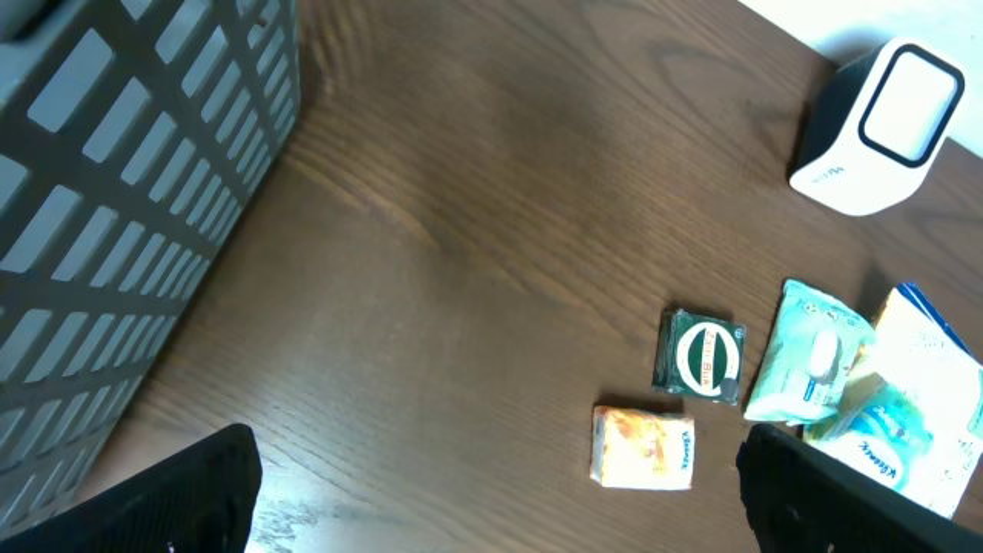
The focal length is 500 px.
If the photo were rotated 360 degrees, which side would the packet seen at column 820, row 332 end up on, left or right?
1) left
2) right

2

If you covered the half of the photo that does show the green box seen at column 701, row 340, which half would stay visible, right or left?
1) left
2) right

1

